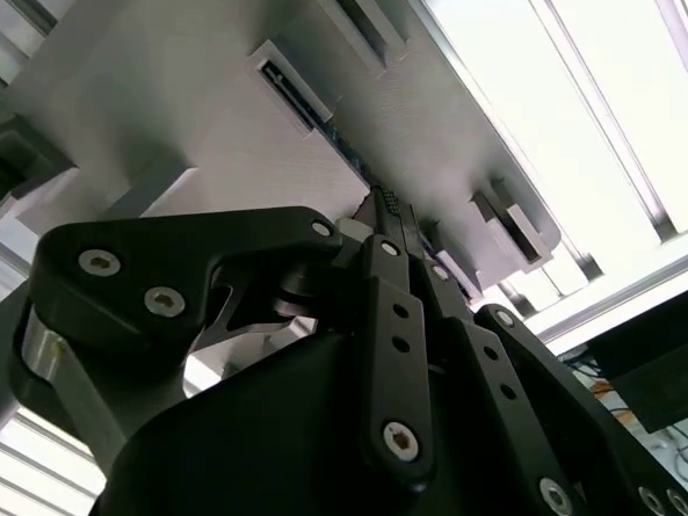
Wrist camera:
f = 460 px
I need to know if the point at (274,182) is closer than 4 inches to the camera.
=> No
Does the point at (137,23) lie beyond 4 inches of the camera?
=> Yes
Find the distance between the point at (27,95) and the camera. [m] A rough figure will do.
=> 0.20 metres
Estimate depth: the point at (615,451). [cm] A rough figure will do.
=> 9 centimetres
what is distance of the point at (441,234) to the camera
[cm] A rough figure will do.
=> 21 centimetres
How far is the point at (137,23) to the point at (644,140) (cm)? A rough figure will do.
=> 22 centimetres
